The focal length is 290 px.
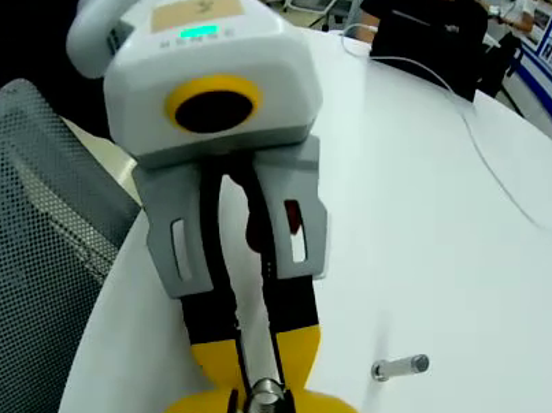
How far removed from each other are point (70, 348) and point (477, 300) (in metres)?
0.390

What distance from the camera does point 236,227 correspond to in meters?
0.240

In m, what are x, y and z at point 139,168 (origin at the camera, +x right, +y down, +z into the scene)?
(-0.060, -0.019, 0.119)

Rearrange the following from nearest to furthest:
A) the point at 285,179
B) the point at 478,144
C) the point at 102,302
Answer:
the point at 285,179
the point at 102,302
the point at 478,144

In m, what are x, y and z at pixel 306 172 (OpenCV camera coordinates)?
(0.013, -0.015, 0.127)

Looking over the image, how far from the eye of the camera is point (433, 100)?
1.393 feet

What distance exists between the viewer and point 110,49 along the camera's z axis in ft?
0.242

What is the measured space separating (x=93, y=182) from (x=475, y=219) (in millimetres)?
386

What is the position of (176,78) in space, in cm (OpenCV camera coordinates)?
(-2.5, -3.4, 6.7)

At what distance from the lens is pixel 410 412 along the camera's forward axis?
6.27 inches

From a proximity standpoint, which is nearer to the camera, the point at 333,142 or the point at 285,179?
the point at 285,179

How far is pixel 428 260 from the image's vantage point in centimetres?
23.8

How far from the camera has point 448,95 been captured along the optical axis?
456 millimetres

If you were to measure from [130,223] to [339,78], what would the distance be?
1.176ft

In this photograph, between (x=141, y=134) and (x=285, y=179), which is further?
(x=285, y=179)

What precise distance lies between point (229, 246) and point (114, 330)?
4.51 inches

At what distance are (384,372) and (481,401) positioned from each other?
11.9 cm

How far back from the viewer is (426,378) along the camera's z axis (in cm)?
17.6

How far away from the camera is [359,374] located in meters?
0.177

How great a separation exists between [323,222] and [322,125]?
0.237 metres

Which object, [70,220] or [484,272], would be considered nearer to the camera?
[70,220]

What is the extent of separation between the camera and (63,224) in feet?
0.638

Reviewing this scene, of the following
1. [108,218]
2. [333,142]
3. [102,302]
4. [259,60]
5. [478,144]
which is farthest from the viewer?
[478,144]
